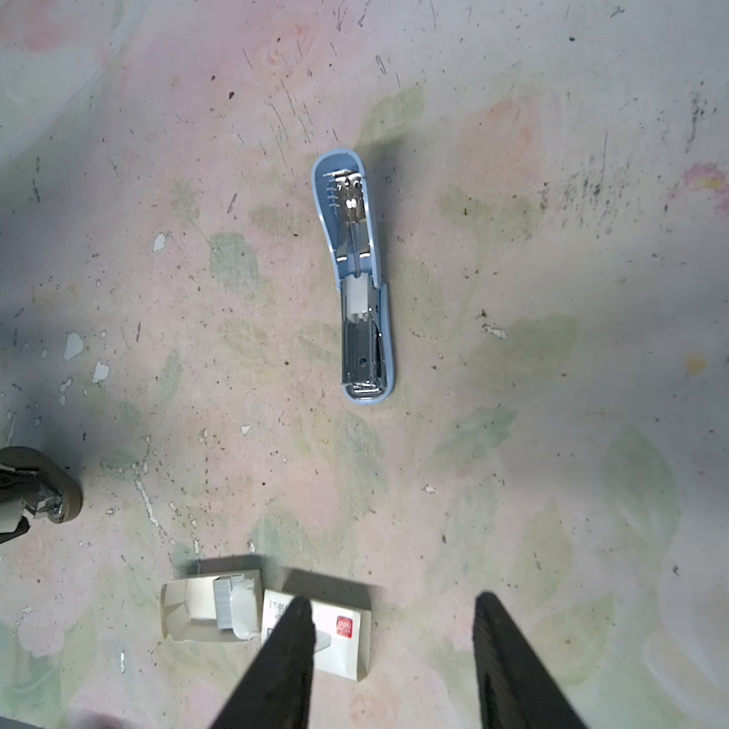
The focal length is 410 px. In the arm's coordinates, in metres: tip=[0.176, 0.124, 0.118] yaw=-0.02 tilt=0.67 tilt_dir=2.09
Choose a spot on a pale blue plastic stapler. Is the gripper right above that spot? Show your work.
Pale blue plastic stapler: pixel (339, 171)
Where the gripper would land: (470, 516)
Error right in the picture: about -0.051 m
Error up in the picture: about 0.153 m
Picture right, in the arm's axes = (cos(yaw), sin(yaw)) = (cos(-0.02), sin(-0.02)) = (1.000, -0.020)
Picture up, in the arm's axes = (-sin(yaw), cos(yaw)) = (0.020, 1.000)
Move = error right * picture right + error up * picture up = -0.051 * (1.000, -0.020) + 0.153 * (0.020, 1.000) = (-0.048, 0.154) m
Goal = tip + move = (0.176, 0.124) + (-0.048, 0.154) = (0.128, 0.278) m
Length of the move = sqrt((-0.048)^2 + 0.154^2) = 0.161 m
Lined up (within 0.02 m)? 0.161 >= 0.02, so no
